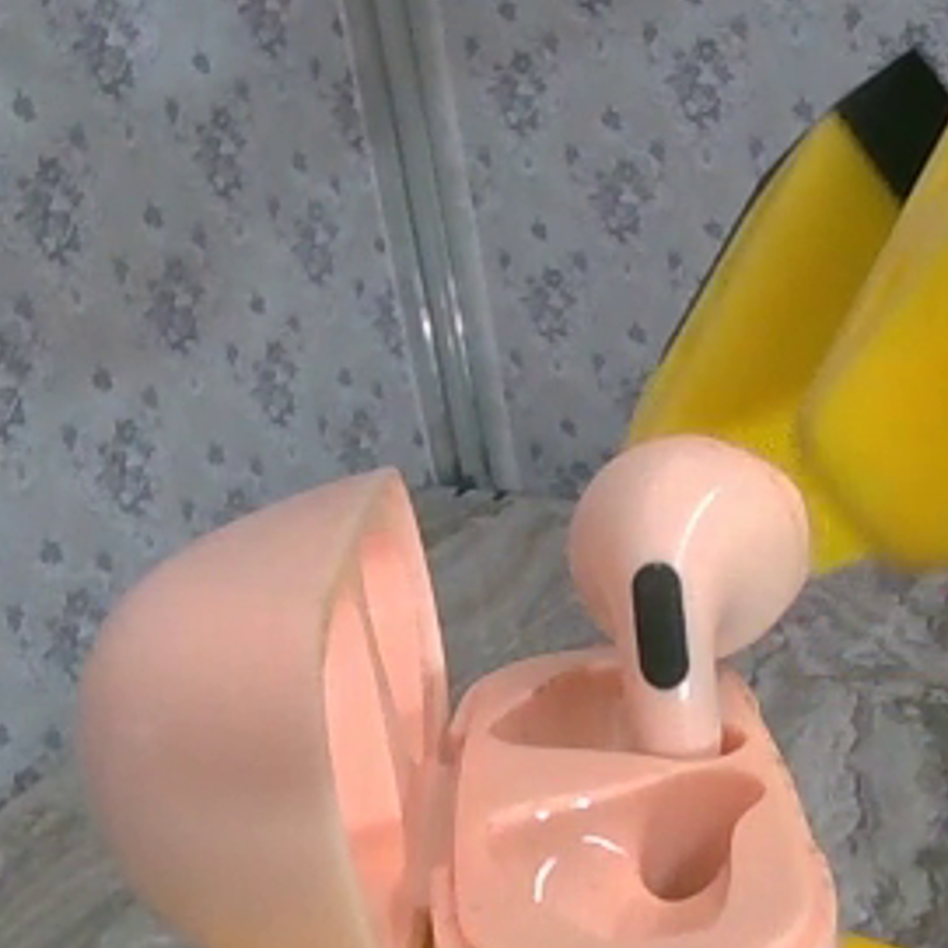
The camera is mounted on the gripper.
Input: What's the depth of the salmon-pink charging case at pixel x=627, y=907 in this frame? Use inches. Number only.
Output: 2.8
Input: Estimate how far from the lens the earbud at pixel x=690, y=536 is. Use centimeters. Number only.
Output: 8.6
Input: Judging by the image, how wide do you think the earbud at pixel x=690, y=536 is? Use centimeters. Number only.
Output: 1.5
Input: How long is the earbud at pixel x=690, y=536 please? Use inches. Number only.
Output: 0.8
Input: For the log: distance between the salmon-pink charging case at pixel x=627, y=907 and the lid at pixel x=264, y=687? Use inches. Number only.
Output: 0.9
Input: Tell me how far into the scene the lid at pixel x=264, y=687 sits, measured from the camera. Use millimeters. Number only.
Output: 63
